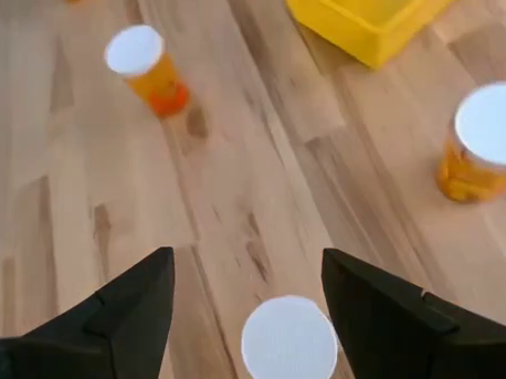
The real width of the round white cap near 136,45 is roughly 4 centimeters.
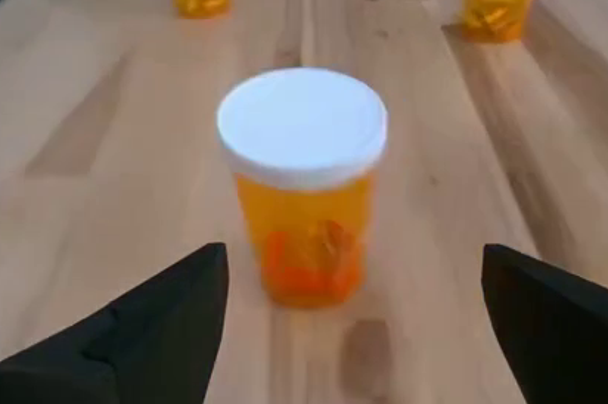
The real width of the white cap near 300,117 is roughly 4 centimeters.
